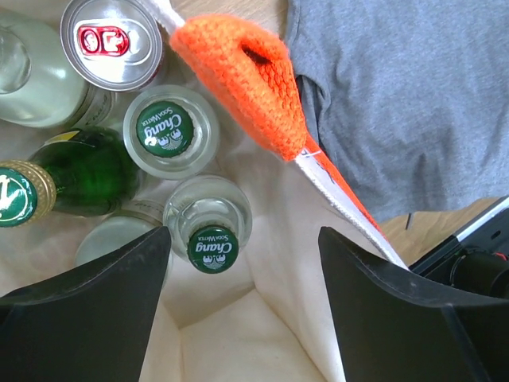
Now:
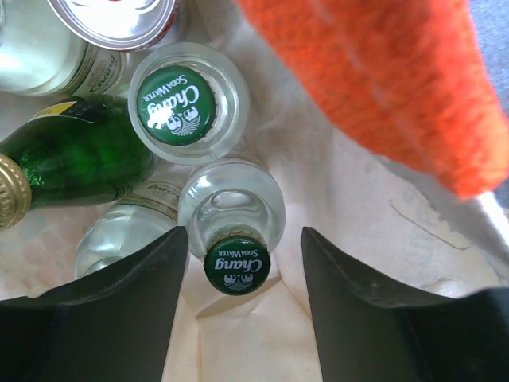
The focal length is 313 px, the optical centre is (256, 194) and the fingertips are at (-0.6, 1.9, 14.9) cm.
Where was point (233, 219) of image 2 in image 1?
[209, 216]
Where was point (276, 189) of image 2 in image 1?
[244, 198]
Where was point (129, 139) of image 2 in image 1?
[120, 161]
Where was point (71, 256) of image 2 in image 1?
[69, 264]
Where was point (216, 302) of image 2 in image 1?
[196, 311]
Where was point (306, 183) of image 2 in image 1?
[268, 197]
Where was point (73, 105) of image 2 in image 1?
[77, 133]
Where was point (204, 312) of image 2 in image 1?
[185, 322]
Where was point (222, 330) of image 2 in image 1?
[202, 334]
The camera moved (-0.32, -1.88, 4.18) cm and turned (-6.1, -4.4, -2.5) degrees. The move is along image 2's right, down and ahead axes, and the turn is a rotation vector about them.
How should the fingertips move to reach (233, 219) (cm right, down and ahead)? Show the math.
Same point in image 1: (209, 216)
Lens distortion: small
Without the rotation = (209, 216) rotated by (6.1, 4.4, 2.5) degrees = (233, 181)
Disparity in y = 181 - 219 = -38 px
Pixels from centre = 181 - 194 = -13 px
Depth = (focal length * move down - pixels from centre * move ahead) / disparity = (313 * (-1.88) - (-13) * 4.18) / (-38) = (-588.44 - (-54.34)) / (-38) = -534.1 / (-38) = 14.1 cm
Right of the camera = (x - centre x) * depth / focal length = (233 - 256) * 14.1 / 313 = -1.0 cm
Down from the camera = (y - centre y) * depth / focal length = (219 - 194) * 14.1 / 313 = 1.1 cm
Offset = (right, down, depth) - fingertips = (-1.0, 1.1, 14.1) - (-0.6, 1.9, 14.9) = (-0.4, -0.8, -0.8) cm
Between the fingers? maybe
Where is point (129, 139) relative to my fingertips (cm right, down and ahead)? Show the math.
Same point in image 1: (120, 161)
Lens distortion: small
Without the rotation = (120, 161) rotated by (6.1, 4.4, 2.5) degrees = (148, 123)
Disparity in x = 148 - 129 = 19 px
Pixels from centre = 148 - 256 = -108 px
Depth = (focal length * move right - pixels from centre * move ahead) / disparity = (313 * (-0.32) - (-108) * 4.18) / 19 = (-100.16 - (-451.44)) / 19 = 351.28 / 19 = 18.5 cm
Right of the camera = (x - centre x) * depth / focal length = (129 - 256) * 18.5 / 313 = -7.5 cm
Down from the camera = (y - centre y) * depth / focal length = (139 - 194) * 18.5 / 313 = -3.3 cm
Offset = (right, down, depth) - fingertips = (-7.5, -3.3, 18.5) - (-0.6, 1.9, 14.9) = (-6.9, -5.2, 3.6) cm
Between the fingers? no
